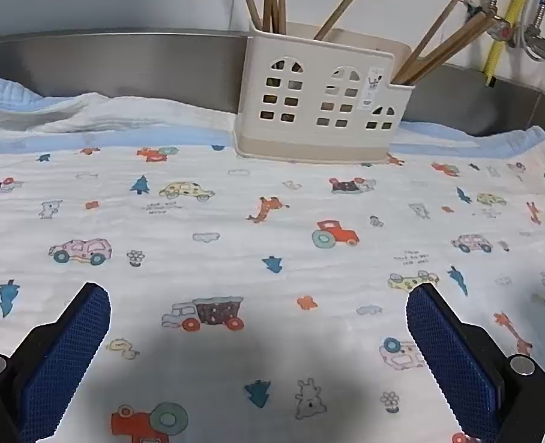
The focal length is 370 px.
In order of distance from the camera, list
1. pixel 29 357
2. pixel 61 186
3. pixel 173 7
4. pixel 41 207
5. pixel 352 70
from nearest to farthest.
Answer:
1. pixel 29 357
2. pixel 41 207
3. pixel 61 186
4. pixel 352 70
5. pixel 173 7

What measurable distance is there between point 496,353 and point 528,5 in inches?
25.92

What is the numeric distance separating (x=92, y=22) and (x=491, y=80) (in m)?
0.624

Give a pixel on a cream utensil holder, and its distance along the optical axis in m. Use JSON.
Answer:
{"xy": [318, 107], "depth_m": 0.370}

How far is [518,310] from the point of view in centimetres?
28.8

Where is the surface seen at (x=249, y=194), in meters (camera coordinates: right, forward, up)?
(-0.021, 0.353, 0.025)

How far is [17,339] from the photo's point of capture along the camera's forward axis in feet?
0.634

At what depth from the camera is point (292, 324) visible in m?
0.253

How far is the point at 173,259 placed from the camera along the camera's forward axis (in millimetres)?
276

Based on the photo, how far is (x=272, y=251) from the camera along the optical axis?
0.992 ft

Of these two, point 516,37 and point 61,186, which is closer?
point 61,186

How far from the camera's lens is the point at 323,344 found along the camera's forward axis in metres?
0.244

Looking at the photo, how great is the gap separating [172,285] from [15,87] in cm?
29.7

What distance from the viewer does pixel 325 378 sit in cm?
22.5

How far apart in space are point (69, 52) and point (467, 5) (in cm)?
57.3

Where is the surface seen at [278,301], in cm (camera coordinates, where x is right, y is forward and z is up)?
(0.5, 26.6, -5.8)

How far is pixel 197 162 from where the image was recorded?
376 millimetres

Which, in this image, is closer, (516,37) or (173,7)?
(173,7)
